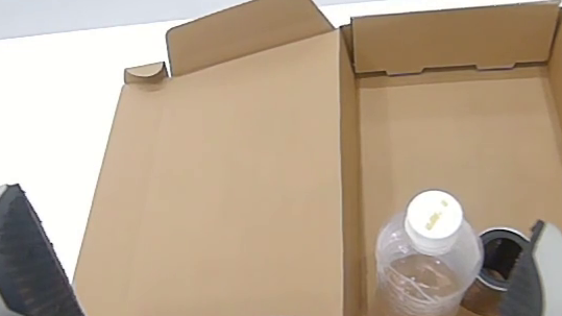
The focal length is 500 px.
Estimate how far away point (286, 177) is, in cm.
45.1
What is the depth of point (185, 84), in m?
0.56
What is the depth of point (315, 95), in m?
0.48
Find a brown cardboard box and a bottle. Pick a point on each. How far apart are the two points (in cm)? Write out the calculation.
Brown cardboard box: at (259, 162), depth ≈ 47.0 cm
Bottle: at (431, 253), depth ≈ 28.4 cm
Difference across the image ≈ 13.2 cm
Depth difference = 47.0 - 28.4 = 18.6 cm
Straight-line distance = sqrt(difference across the image^2 + depth difference^2) = sqrt(13.2^2 + 18.6^2) = 22.8 cm
